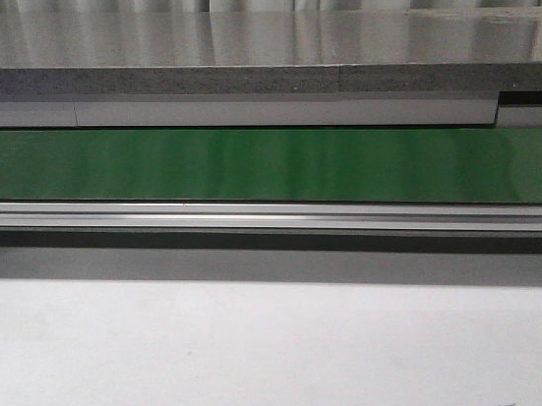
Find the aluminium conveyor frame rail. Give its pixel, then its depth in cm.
(336, 216), 36.0 cm
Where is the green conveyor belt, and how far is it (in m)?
(526, 164), 0.398 m
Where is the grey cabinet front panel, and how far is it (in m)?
(362, 109), 0.679 m
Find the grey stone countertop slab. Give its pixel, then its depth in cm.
(147, 51), 129.0 cm
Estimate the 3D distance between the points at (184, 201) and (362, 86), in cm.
37.5
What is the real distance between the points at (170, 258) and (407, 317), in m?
0.194
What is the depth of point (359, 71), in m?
0.640
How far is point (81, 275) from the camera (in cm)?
38.9
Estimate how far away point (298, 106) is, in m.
0.684
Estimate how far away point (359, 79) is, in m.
0.645
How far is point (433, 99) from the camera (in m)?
0.672
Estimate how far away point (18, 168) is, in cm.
41.3
